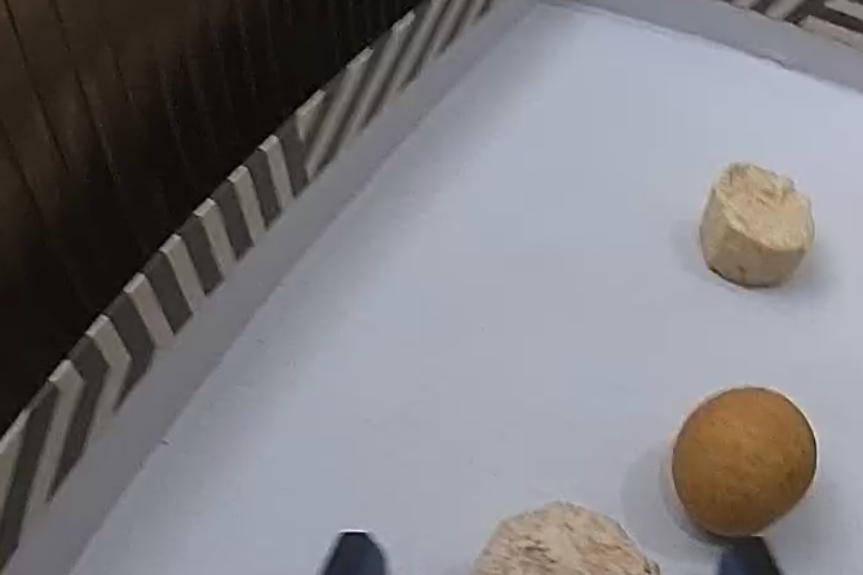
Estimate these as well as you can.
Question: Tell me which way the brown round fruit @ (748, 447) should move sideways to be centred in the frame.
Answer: left

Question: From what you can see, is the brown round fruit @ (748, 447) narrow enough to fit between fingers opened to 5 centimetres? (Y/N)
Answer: Y

